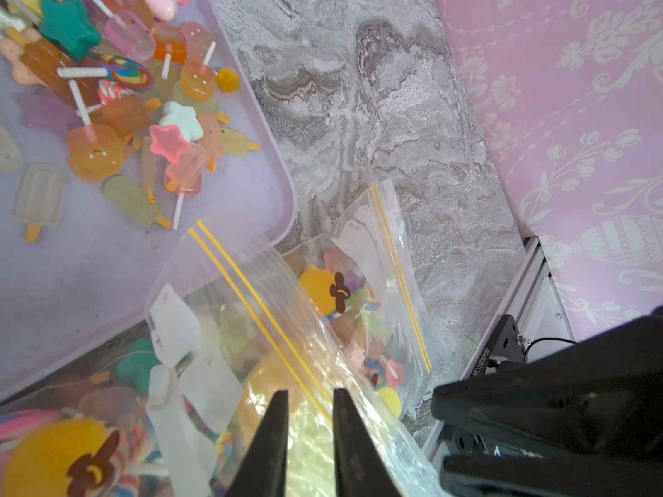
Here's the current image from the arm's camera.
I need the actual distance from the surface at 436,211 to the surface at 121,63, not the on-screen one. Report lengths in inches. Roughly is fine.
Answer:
12 inches
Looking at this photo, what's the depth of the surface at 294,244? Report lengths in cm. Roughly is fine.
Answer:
21 centimetres
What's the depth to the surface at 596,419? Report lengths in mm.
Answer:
115 millimetres
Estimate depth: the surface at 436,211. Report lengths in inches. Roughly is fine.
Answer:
13 inches
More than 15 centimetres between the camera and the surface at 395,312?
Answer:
Yes
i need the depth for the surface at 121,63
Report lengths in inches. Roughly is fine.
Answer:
5 inches
